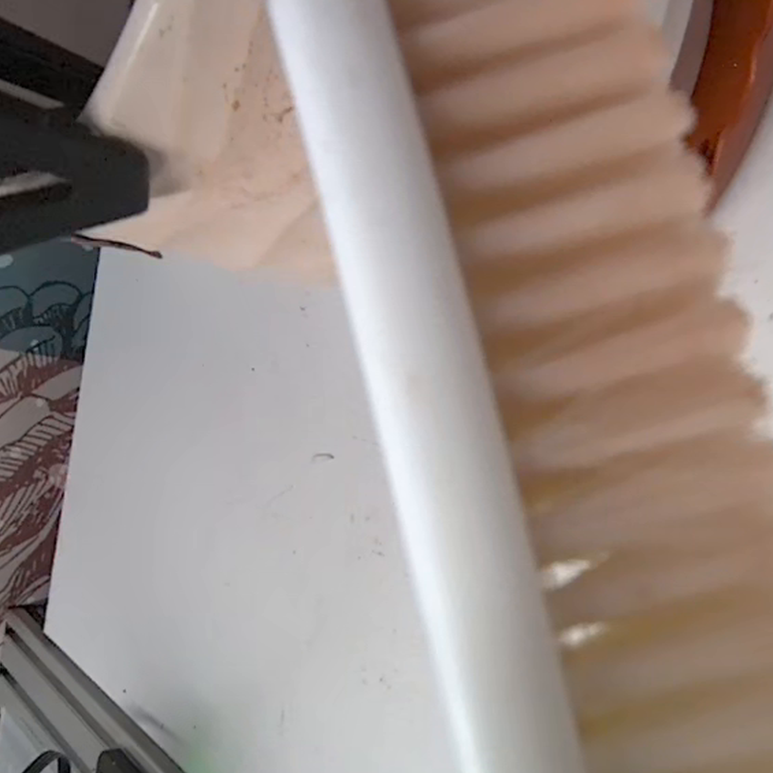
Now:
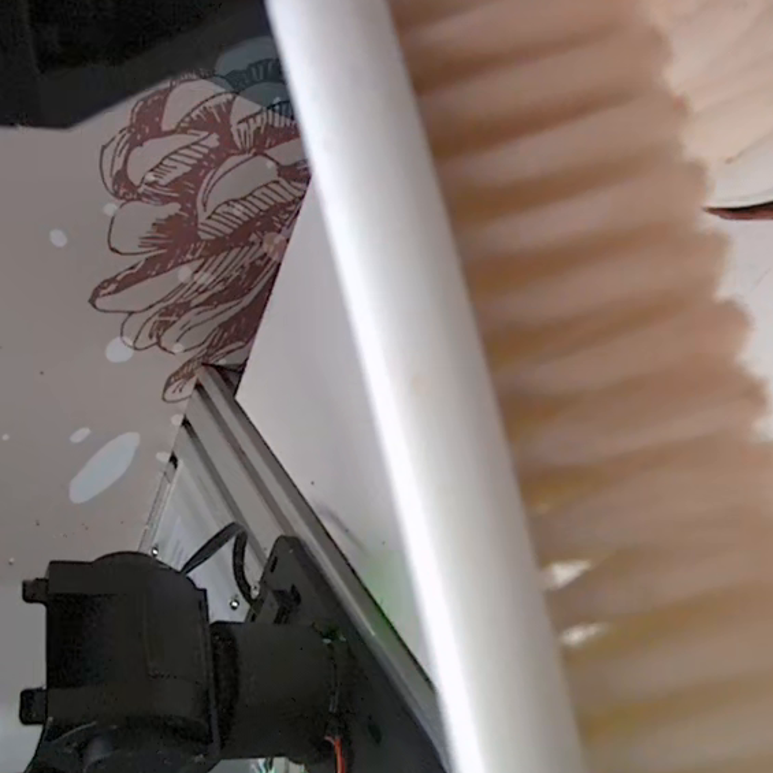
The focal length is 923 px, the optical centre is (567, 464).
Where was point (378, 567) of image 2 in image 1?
[197, 754]
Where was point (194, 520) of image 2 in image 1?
[20, 759]
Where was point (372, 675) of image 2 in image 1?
out of view
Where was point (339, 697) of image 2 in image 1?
out of view
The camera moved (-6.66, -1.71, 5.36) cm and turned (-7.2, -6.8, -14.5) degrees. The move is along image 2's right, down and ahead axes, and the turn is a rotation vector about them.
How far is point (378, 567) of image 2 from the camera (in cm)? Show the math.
In image 1: (197, 754)
Lens distortion: small, but non-square pixels can throw off triangulation
Depth by eye: about 48.6 cm
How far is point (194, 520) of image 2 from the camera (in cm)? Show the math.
In image 1: (20, 759)
Lens distortion: small, but non-square pixels can throw off triangulation
Depth by eye: about 66.9 cm
